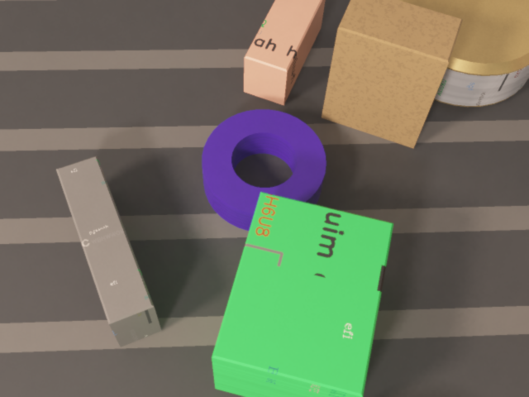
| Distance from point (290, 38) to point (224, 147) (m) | 0.071 |
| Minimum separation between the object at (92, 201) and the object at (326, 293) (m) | 0.031 |
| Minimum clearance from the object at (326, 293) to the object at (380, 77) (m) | 0.074 |
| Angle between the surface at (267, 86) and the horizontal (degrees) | 90 |
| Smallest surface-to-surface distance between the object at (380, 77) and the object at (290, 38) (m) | 0.022 |
